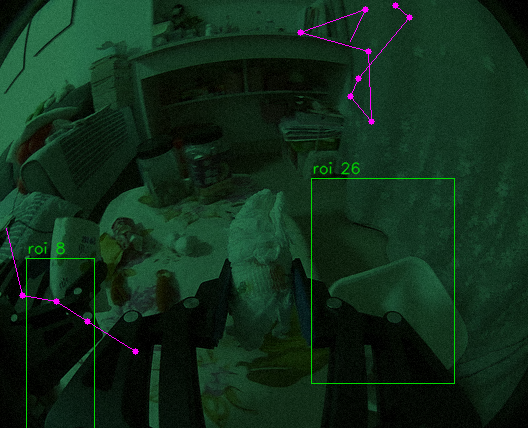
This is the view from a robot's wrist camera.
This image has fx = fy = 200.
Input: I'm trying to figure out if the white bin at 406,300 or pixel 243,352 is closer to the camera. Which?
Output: Pixel 243,352
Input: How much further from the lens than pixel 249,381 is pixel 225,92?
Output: 0.793 m
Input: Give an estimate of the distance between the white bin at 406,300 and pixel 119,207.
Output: 0.764 m
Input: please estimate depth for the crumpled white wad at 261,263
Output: 0.099 m
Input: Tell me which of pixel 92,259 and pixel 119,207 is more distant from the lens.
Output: Pixel 119,207
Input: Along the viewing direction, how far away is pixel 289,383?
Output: 0.179 m
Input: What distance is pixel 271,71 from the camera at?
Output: 0.980 m
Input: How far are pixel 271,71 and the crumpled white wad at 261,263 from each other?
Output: 1.239 m
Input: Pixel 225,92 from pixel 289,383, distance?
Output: 1.222 m
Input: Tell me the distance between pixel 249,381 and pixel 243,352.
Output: 0.040 m
